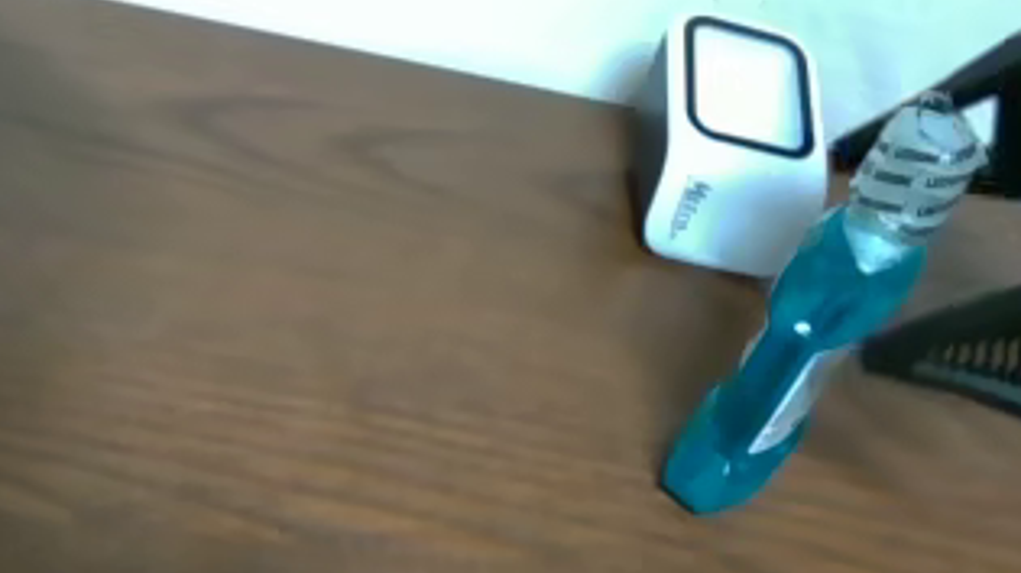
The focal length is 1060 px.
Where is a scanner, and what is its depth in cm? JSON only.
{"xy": [740, 147], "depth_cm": 52.9}
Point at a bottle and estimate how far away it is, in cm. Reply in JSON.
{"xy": [795, 335], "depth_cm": 36.4}
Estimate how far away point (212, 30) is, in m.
0.592
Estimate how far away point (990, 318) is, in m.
0.320
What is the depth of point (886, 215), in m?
0.342
